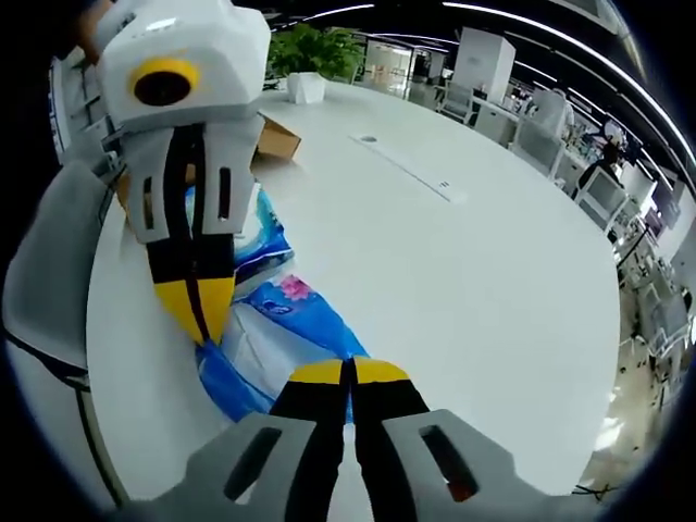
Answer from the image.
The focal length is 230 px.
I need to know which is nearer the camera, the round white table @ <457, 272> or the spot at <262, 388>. the spot at <262, 388>
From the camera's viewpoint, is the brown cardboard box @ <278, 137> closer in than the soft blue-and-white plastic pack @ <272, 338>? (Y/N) N
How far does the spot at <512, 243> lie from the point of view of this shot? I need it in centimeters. 28.6 centimeters
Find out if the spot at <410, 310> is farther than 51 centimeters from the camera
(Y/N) N
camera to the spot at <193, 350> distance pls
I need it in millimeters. 159 millimeters
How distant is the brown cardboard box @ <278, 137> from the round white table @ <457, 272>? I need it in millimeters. 313 millimeters
